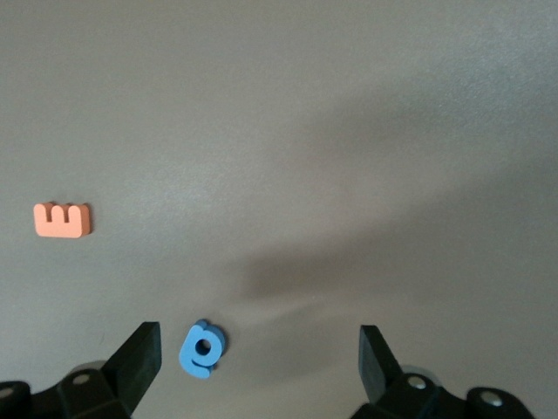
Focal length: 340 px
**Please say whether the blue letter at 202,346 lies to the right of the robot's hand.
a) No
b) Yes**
a

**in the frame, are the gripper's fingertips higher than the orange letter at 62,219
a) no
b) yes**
a

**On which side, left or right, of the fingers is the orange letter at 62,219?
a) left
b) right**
a

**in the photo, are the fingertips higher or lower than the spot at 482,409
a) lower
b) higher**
b

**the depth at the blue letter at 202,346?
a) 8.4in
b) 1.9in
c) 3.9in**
a

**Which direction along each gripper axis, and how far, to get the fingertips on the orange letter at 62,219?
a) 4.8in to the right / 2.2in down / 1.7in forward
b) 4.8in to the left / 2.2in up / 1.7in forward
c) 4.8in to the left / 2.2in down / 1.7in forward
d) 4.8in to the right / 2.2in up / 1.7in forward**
b

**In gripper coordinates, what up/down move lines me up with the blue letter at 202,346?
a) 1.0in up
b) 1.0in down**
b

